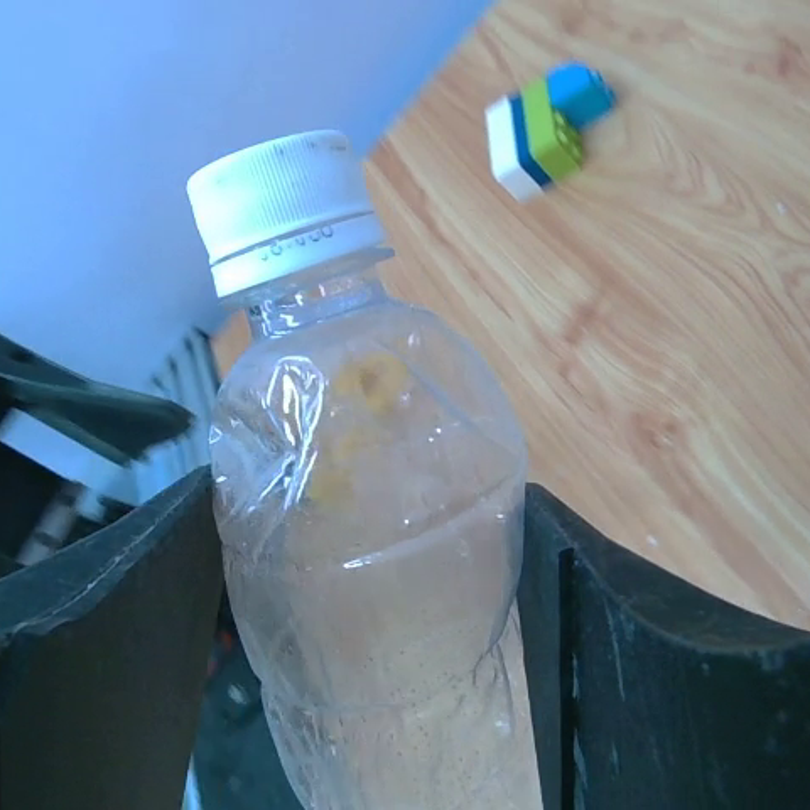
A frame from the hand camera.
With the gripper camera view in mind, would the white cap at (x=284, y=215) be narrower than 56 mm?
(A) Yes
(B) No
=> A
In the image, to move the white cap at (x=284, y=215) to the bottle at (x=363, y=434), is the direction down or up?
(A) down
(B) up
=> A
